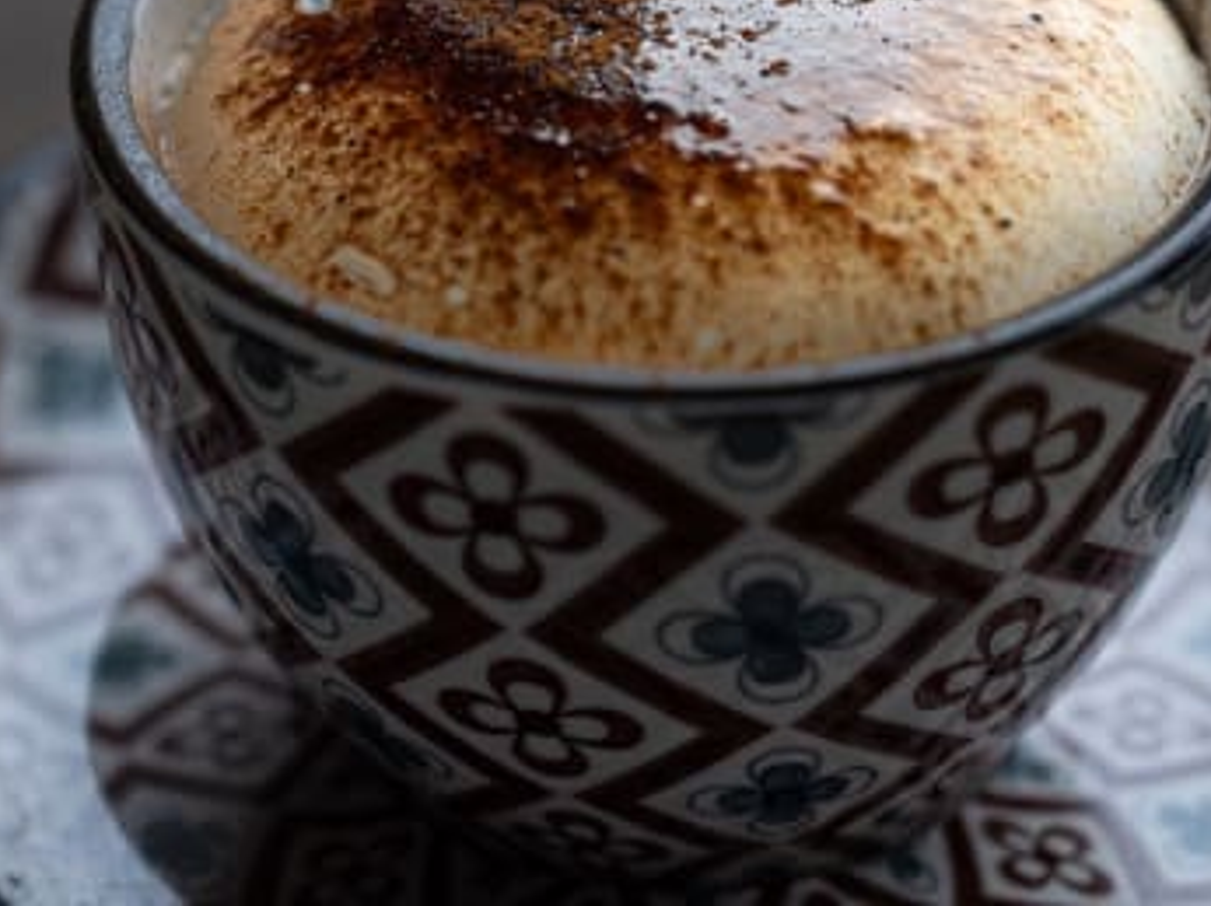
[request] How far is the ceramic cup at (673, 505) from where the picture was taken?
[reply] Its depth is about 10.8 in.
